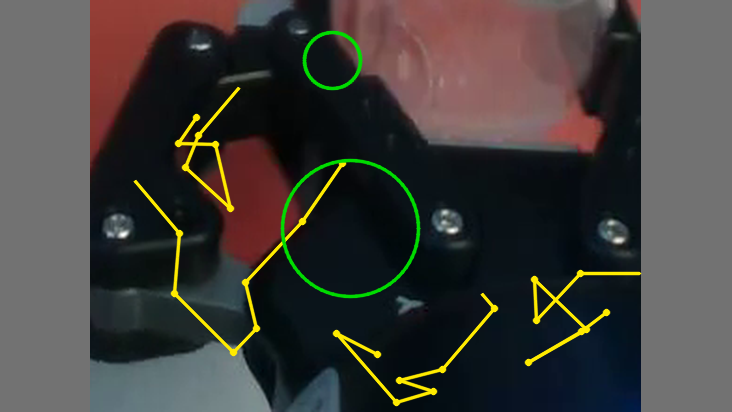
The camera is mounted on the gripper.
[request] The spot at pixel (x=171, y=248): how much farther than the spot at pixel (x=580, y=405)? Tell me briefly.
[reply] I'd say 39 mm.
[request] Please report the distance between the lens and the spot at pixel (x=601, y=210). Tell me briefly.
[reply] Depth: 140 mm.
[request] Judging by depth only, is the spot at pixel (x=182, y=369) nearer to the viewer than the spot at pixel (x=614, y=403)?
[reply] no
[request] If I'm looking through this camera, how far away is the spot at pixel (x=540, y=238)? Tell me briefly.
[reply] The spot at pixel (x=540, y=238) sits about 141 mm away.
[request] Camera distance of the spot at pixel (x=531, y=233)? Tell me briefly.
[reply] It's about 142 mm away.
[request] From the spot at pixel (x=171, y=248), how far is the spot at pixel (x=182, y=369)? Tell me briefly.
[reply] It comes to 233 mm.
